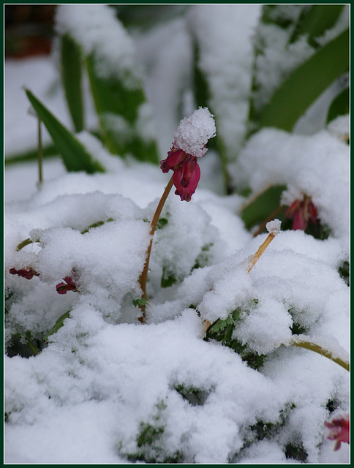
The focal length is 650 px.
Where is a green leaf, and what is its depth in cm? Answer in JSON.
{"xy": [121, 113], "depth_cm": 57.8}
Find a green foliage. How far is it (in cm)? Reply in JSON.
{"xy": [307, 70], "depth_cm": 52.8}
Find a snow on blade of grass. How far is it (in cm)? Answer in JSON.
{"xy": [226, 63], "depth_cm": 60.1}
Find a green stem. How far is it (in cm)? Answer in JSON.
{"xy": [149, 248], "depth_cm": 38.8}
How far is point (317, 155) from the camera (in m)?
0.515
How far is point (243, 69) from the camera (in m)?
0.616
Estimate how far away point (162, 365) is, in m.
0.358
